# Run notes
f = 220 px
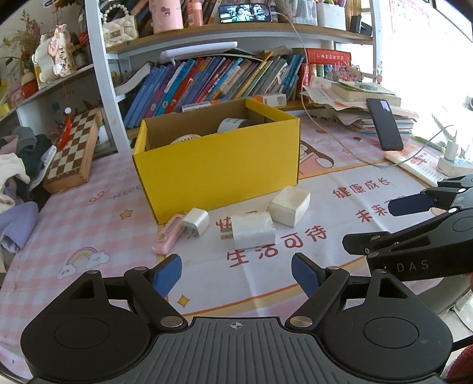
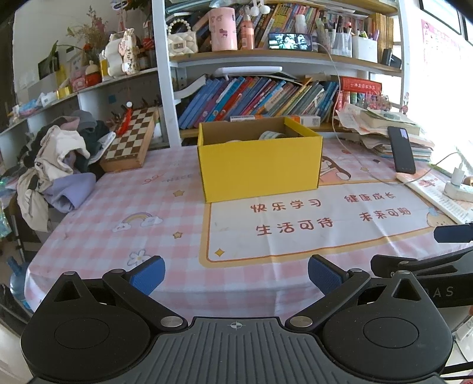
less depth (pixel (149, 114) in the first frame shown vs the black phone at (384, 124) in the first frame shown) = black phone at (384, 124) in the first frame shown
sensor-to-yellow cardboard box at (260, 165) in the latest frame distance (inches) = 16
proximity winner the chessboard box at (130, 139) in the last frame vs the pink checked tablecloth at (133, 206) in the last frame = pink checked tablecloth
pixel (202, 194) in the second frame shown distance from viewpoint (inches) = 18
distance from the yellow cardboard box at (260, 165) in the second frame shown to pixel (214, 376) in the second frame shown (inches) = 15
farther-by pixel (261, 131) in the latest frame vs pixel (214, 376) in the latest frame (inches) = 21
